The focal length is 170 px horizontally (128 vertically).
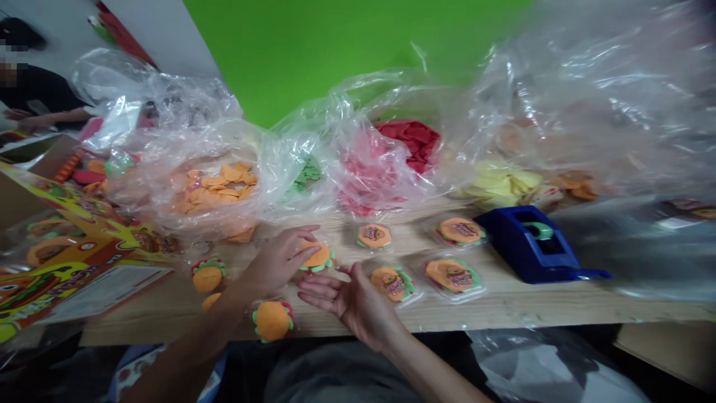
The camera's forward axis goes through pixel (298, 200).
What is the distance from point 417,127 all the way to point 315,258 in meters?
0.497

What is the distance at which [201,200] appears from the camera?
0.506m

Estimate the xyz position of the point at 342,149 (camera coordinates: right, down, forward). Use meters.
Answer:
(0.087, -0.134, 0.345)

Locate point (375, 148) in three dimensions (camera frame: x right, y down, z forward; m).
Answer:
(0.132, -0.120, 0.298)

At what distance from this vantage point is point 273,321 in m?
0.275

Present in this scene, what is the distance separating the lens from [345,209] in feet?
1.284

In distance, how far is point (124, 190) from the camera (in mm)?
451

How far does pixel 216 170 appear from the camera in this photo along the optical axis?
0.600 meters

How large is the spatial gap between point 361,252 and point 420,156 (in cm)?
32.9

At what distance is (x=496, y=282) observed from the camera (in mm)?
293

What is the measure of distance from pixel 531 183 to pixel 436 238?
0.224 metres

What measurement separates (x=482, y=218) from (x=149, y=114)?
3.607 ft

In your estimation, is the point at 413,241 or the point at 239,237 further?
the point at 239,237

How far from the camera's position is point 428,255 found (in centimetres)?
32.9

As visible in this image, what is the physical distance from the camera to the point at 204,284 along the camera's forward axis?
0.328 m

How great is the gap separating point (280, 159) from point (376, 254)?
1.016 ft

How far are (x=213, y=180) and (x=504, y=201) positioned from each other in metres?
0.713

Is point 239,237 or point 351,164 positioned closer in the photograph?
point 351,164

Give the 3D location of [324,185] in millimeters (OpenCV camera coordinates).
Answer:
(54, -44, 365)

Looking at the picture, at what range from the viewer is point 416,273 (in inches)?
11.85
